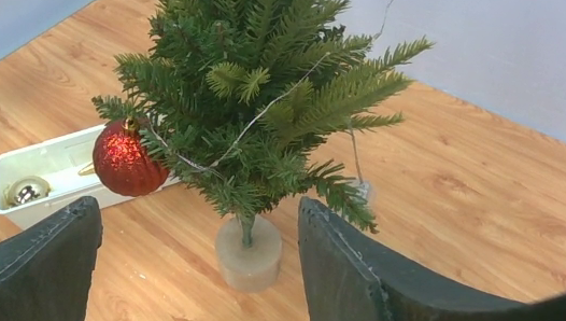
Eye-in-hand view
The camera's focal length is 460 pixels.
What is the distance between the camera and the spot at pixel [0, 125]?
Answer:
67.6 cm
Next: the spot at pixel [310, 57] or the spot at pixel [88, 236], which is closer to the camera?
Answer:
the spot at pixel [88, 236]
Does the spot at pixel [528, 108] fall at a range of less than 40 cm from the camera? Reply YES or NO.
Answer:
NO
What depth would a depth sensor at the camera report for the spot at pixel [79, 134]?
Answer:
58.9 cm
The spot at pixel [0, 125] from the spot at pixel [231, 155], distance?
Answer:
58.2 cm
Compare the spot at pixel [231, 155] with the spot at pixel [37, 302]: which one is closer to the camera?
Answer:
the spot at pixel [37, 302]
